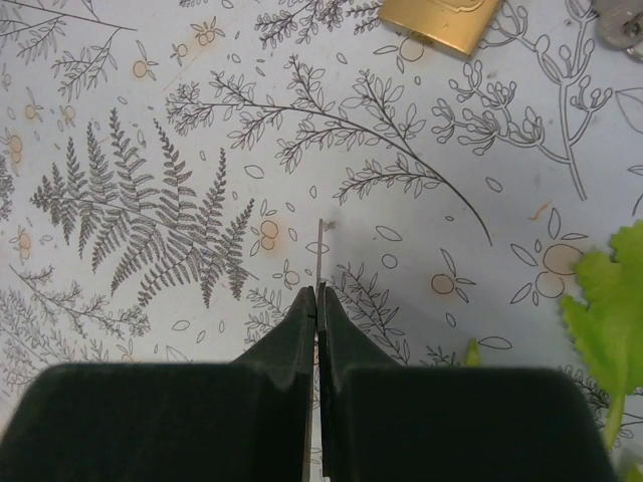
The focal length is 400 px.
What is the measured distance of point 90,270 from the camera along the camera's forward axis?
0.228 m

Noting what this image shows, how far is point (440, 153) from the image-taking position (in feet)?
0.484

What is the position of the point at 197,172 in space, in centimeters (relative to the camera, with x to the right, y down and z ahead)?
(-6.0, -3.5, 19.0)

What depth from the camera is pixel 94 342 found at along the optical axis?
0.235 metres

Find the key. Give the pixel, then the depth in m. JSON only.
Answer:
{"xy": [319, 251], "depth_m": 0.171}

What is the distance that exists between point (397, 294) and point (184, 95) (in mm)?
136

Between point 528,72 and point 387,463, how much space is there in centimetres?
14.4

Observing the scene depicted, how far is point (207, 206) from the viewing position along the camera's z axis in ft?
0.625

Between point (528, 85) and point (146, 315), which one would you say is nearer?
point (528, 85)

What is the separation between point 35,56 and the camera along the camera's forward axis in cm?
22.2

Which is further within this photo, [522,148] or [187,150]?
[187,150]

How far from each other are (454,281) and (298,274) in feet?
0.217

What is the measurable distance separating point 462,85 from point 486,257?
2.49 inches

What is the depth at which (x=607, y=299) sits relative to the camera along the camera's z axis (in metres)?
0.131

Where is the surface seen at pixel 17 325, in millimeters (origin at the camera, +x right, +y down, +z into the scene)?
(-205, 54, 262)

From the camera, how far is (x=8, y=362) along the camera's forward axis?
0.890ft

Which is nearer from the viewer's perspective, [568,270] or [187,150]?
[568,270]

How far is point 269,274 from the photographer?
182mm
